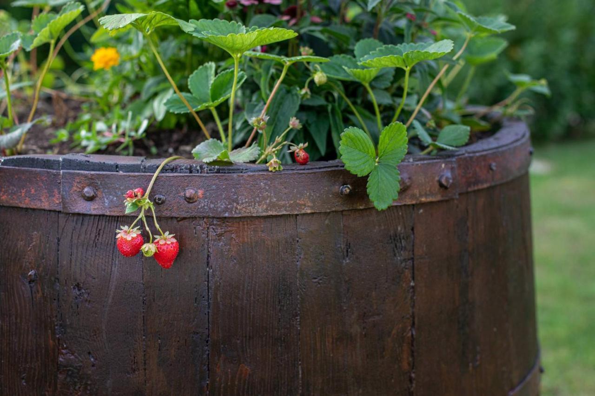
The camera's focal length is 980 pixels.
The ripe red strawberry @ (166, 249) — how long is it? Round it.

1 inch

Which object is physically larger, the serrated green leaf @ (237, 34) or the plant stem @ (37, 92)?
a. the serrated green leaf
b. the plant stem

b

Need the farther of the plant stem @ (37, 92) and the ripe red strawberry @ (166, 249) from the camera.
a. the ripe red strawberry
b. the plant stem

b

length the red strawberry cluster @ (136, 239) please
a. 2 inches
b. 3 inches

b

